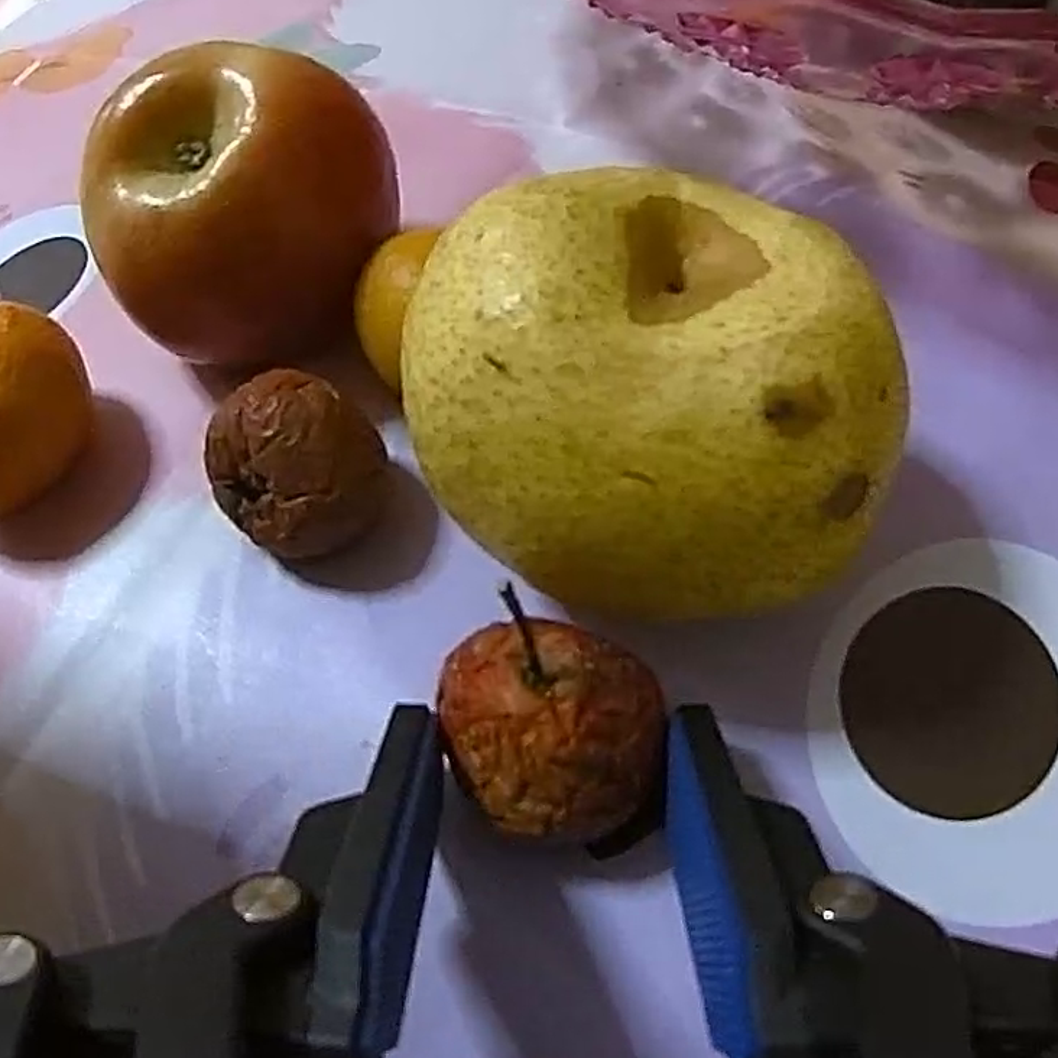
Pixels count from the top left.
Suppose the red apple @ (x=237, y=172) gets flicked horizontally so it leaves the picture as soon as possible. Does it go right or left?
Left.
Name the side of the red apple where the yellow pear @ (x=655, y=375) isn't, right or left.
Left.
